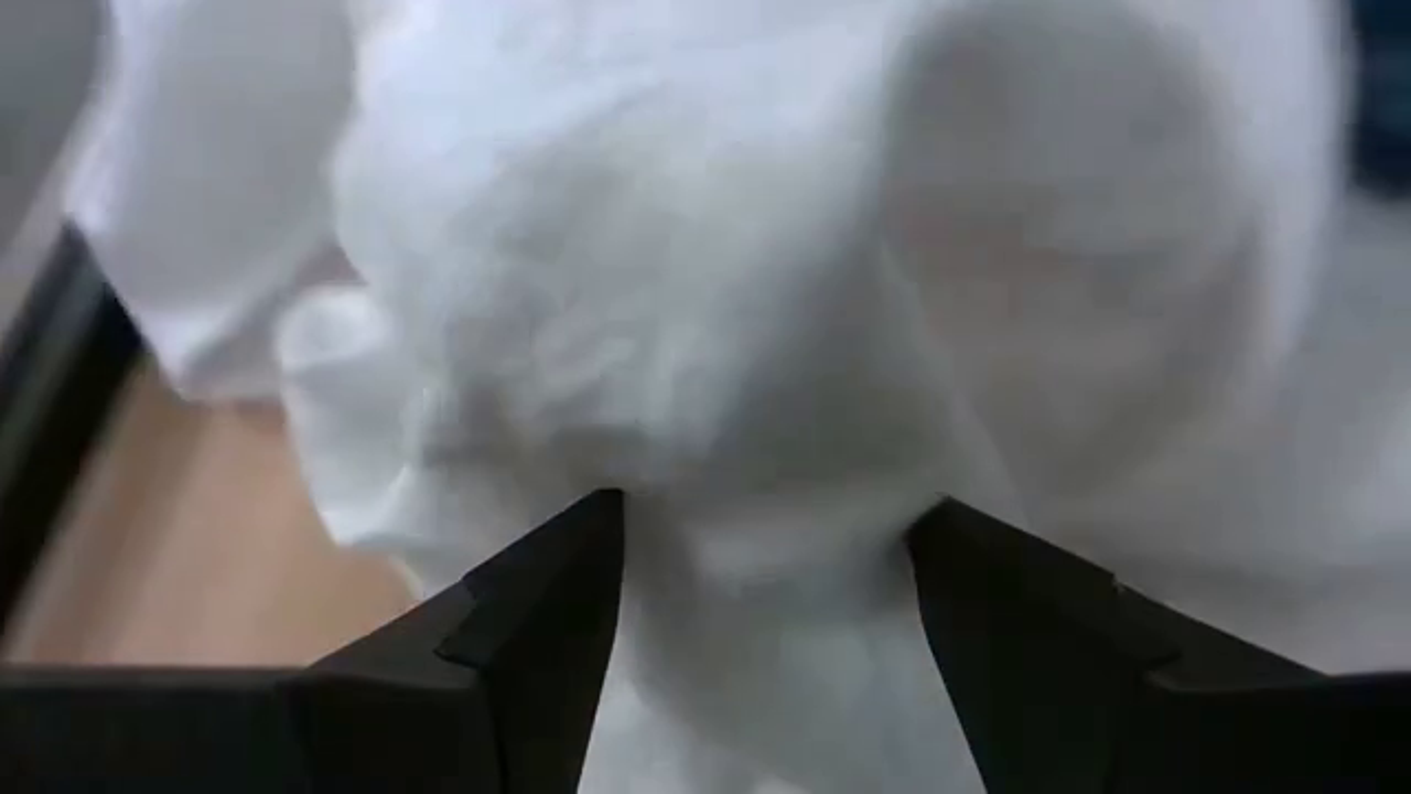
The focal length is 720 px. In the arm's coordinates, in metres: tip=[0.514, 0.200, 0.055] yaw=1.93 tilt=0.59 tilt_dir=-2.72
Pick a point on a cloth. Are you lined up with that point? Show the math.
Cloth: at (759, 550)
Spot straight below the gripper: (777, 528)
Gap right in the picture ≈ -0.002 m
Gap up in the picture ≈ -0.003 m
Picture right, in the arm's axes = (cos(yaw), sin(yaw)) = (cos(1.93), sin(1.93)) = (-0.352, 0.936)
Picture up, in the arm's axes = (-sin(yaw), cos(yaw)) = (-0.936, -0.352)
Move = gap right * picture right + gap up * picture up = -0.002 * (-0.352, 0.936) + (-0.003) * (-0.936, -0.352) = (0.004, -0.001) m
Goal = tip + move = (0.514, 0.200) + (0.004, -0.001) = (0.518, 0.199) m
Distance to move = sqrt(0.004^2 + (-0.001)^2) = 0.004 m
Lined up (within 0.02 m)? 0.004 < 0.02, so yes
